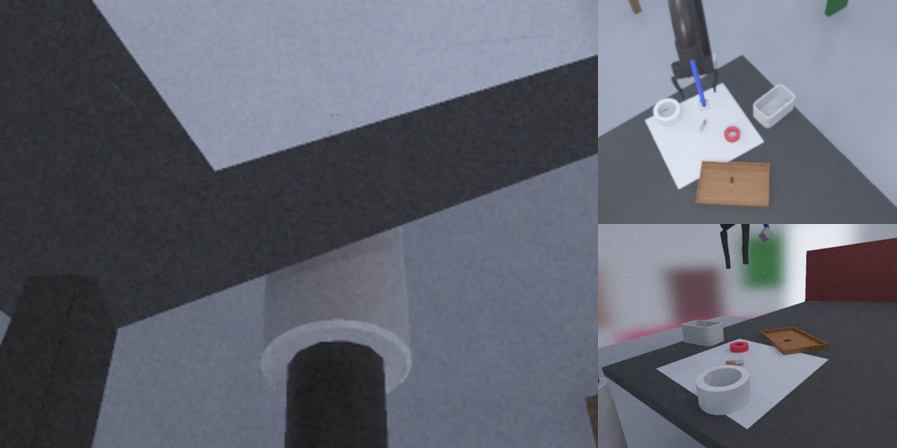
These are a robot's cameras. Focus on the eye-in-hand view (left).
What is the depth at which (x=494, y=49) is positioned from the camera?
412 millimetres

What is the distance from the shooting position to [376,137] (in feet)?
1.492

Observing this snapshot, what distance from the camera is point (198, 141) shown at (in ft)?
1.505

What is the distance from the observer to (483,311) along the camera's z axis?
6.974 ft

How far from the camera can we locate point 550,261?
78.38 inches

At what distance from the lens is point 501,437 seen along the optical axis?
254.0 cm

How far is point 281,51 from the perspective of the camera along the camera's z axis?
1.366ft
